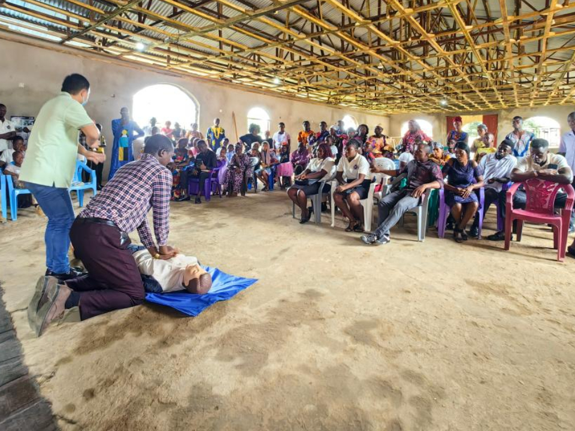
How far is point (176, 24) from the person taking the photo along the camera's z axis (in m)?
6.57

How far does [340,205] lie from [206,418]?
3539 millimetres

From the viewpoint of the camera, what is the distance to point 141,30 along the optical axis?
7.94 m

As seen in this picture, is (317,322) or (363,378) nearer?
(363,378)

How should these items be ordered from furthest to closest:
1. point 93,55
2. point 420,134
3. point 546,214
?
point 93,55, point 420,134, point 546,214

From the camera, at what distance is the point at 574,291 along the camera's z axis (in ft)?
8.33

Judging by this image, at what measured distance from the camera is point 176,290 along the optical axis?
98.0 inches

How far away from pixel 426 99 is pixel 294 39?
10.9 meters

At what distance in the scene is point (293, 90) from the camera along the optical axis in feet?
47.7

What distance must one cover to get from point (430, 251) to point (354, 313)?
181 centimetres

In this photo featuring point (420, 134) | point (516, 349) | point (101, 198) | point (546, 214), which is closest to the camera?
point (516, 349)

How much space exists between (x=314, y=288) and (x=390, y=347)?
35.7 inches

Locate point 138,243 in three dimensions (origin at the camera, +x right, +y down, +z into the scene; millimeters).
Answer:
(-1786, 335, 4051)

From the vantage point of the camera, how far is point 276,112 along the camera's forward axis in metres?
14.4

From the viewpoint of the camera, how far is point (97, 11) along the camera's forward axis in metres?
5.89

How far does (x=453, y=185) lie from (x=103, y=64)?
364 inches

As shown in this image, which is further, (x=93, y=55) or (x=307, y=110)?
(x=307, y=110)

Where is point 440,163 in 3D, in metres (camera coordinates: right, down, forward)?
(2.12, -0.72, 4.52)

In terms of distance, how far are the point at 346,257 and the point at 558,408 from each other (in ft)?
7.02

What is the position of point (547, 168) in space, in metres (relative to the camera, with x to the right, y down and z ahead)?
(2.86, -0.52, 3.56)

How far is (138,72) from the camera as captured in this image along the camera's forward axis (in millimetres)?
9727

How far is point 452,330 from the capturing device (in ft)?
6.56

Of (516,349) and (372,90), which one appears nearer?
(516,349)
